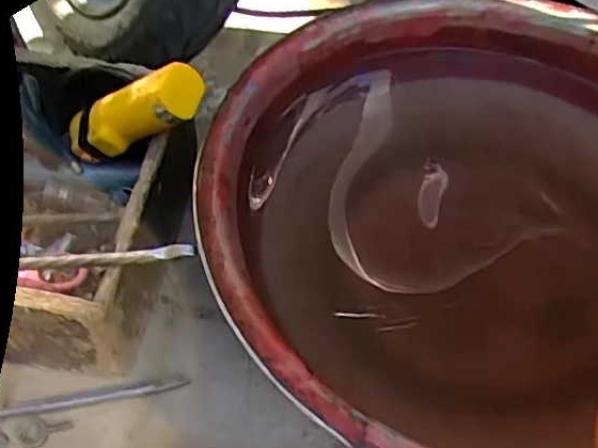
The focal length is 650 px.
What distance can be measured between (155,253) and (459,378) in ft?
0.72

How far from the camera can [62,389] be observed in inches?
18.69

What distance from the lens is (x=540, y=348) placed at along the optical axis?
457 millimetres

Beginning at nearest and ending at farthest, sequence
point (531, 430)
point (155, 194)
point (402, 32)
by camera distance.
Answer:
point (531, 430)
point (155, 194)
point (402, 32)

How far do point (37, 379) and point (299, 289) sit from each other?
20.4 cm

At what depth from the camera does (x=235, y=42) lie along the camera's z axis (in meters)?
0.69

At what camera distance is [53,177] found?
1.672 ft

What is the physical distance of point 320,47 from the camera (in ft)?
1.65

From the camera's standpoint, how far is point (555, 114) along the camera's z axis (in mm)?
549

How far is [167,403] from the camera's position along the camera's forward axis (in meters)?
0.45

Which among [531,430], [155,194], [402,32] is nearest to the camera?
[531,430]

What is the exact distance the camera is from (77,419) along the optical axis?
446 mm

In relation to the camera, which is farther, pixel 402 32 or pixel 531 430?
pixel 402 32

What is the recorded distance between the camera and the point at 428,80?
553 millimetres

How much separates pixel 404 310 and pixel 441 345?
0.04 metres

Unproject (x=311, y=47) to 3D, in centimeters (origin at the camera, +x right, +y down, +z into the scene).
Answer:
(0.9, -13.6, 49.9)

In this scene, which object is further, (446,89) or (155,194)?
(446,89)

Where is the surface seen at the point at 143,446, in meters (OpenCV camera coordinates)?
(-0.105, 0.150, 0.438)

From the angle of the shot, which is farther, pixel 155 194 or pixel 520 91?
pixel 520 91

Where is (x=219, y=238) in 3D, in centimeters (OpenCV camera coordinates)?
(-4.7, 0.8, 38.2)

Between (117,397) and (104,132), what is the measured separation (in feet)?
0.62

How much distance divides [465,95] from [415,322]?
0.697ft

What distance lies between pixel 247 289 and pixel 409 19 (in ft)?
0.94
